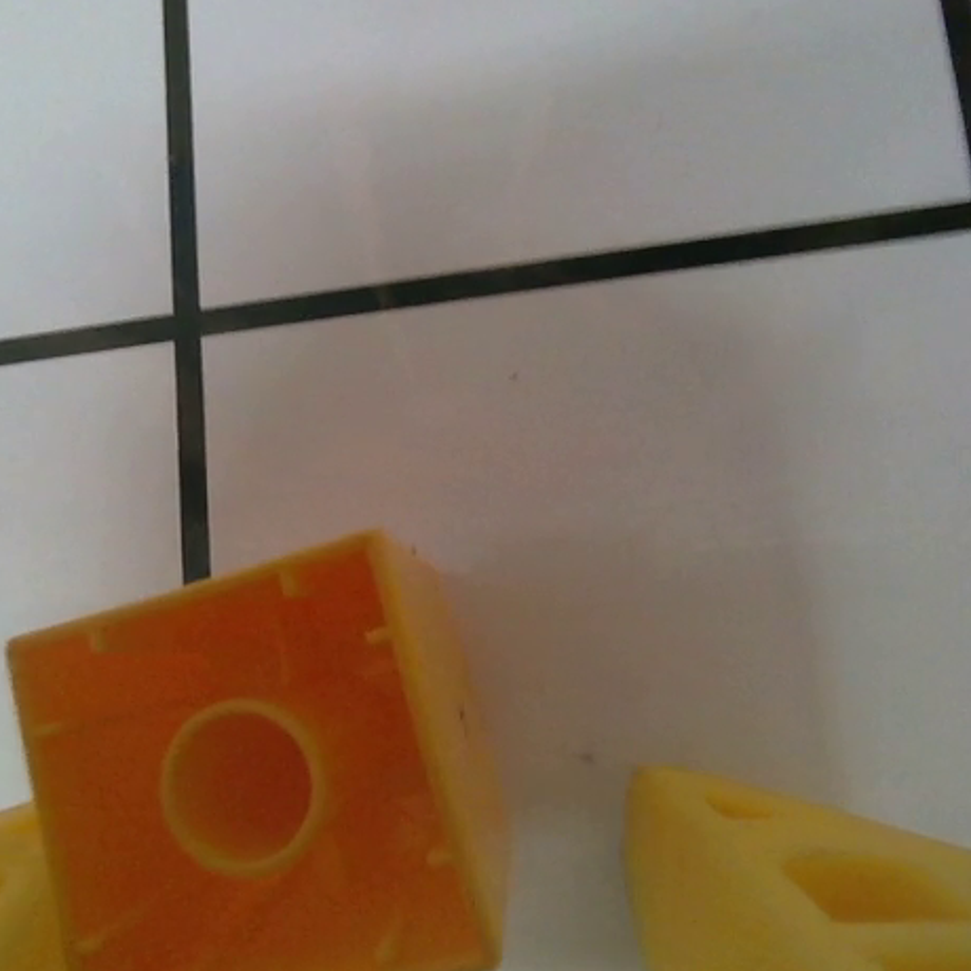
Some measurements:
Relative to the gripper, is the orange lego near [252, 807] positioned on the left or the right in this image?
left
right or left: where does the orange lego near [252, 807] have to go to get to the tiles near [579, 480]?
right
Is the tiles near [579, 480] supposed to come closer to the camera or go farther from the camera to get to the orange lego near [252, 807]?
closer
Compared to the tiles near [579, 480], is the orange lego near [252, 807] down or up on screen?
down
